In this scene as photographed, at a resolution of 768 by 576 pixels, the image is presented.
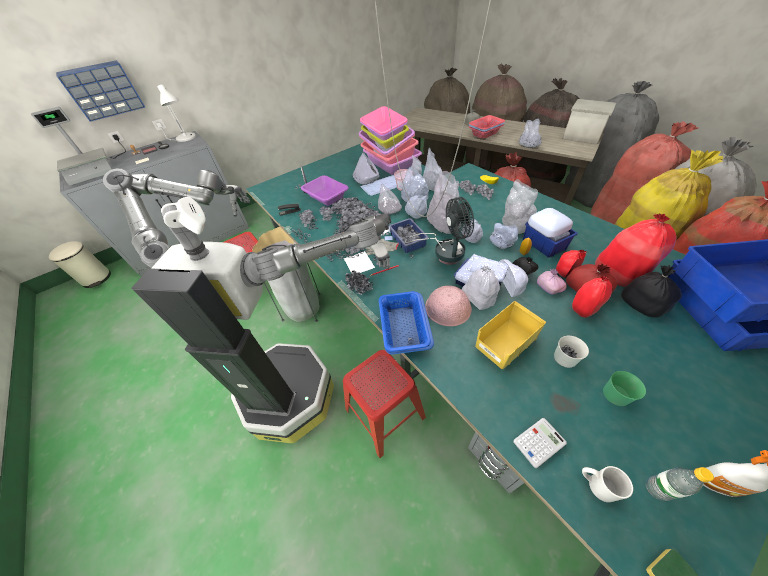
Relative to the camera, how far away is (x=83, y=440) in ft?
6.303

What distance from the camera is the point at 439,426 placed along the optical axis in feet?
5.977

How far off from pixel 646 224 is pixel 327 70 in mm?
3421

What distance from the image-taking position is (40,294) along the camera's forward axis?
112.62 inches

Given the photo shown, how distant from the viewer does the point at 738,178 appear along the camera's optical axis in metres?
1.744

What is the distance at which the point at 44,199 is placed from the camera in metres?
2.554

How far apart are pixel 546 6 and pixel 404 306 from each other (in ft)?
12.536

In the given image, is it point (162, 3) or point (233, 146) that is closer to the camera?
point (162, 3)

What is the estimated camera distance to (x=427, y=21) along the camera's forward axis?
374.4 cm

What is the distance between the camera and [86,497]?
1.708 metres

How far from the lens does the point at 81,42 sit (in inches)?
87.41

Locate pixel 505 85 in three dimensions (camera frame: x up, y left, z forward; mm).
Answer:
(1952, -1171, 2945)

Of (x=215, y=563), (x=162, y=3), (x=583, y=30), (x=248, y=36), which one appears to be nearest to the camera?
(x=215, y=563)

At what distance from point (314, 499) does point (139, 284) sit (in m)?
1.367

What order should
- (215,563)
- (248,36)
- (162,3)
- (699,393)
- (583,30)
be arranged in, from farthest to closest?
(583,30)
(248,36)
(162,3)
(215,563)
(699,393)

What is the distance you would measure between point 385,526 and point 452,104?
143.27 inches

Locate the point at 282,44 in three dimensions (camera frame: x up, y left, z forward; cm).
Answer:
(236.7, 98.7, 297.0)

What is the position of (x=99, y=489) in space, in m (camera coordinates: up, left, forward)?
(-1.141, 1.611, 1.730)

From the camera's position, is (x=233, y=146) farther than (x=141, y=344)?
Yes

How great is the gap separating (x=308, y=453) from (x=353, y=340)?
0.785 meters

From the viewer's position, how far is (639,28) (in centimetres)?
273.0

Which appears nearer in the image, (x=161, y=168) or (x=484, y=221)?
(x=484, y=221)

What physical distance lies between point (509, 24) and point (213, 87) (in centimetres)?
332.8
